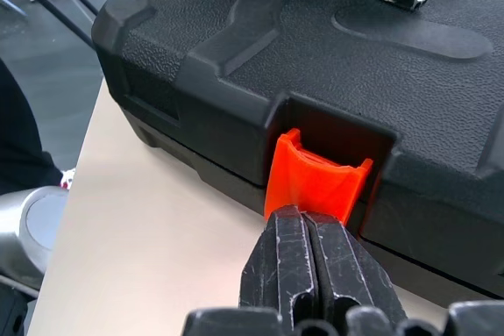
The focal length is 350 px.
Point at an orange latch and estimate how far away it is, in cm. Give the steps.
Pixel: (317, 177)
Opposite edges: (271, 169), (354, 203)
Apparent size = sqrt((354 - 271)^2 + (203 - 169)^2) = 90 px
True size ≈ 2.6 cm
Depth = focal length * true size / apparent size = 350 * 2.6 / 90 = 10.1 cm
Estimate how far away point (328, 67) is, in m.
0.108
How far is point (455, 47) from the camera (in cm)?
11.1
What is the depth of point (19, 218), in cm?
27.7
